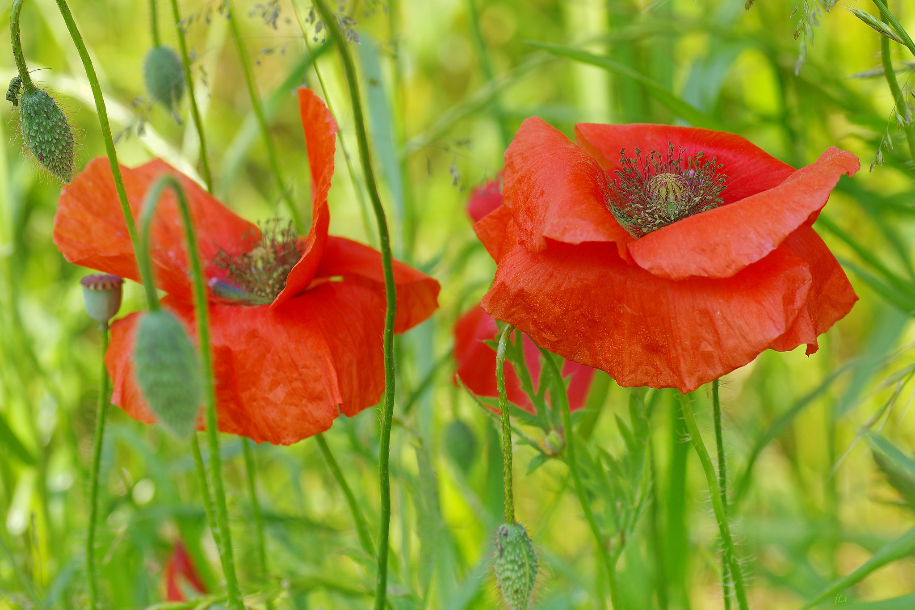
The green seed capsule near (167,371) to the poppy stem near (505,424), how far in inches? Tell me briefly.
Around 2.3 in.
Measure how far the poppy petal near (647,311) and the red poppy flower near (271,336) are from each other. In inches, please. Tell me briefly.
Somewhere around 2.7 in.
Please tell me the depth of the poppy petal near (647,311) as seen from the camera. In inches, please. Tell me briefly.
Depth: 8.0 in.
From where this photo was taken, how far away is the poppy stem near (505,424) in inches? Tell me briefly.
The poppy stem near (505,424) sits about 8.1 in away.
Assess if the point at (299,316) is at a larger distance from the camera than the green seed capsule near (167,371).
Yes.
